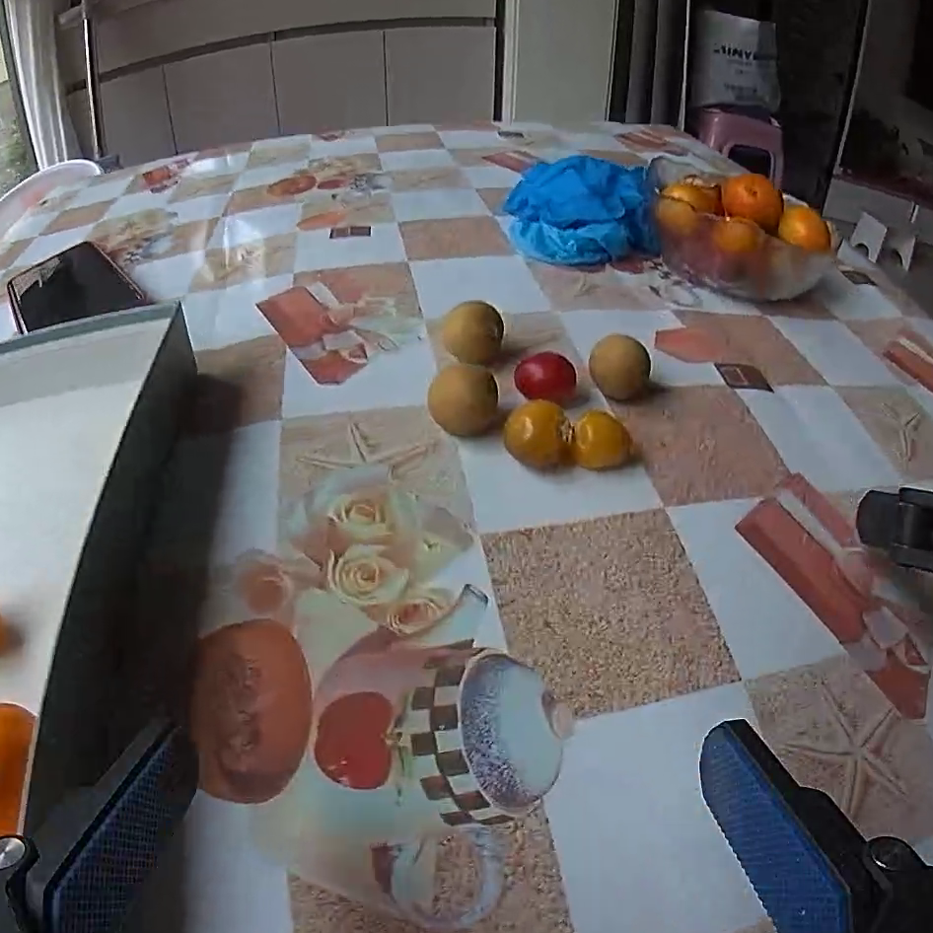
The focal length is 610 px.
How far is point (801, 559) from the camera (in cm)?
18.3
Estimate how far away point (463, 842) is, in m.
0.13
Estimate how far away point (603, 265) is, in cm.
31.3
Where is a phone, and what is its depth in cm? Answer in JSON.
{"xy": [72, 285], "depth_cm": 30.3}
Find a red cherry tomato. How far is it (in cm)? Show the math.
Location: (542, 374)
Edges: (515, 372), (577, 380)
Size in pixels = √((577 − 515)² + (380 − 372)²) = 63 px
Actual size ≈ 2.3 cm
Depth = focal length × actual size ÷ size in pixels = 610 × 2.3 ÷ 63 = 22.3 cm
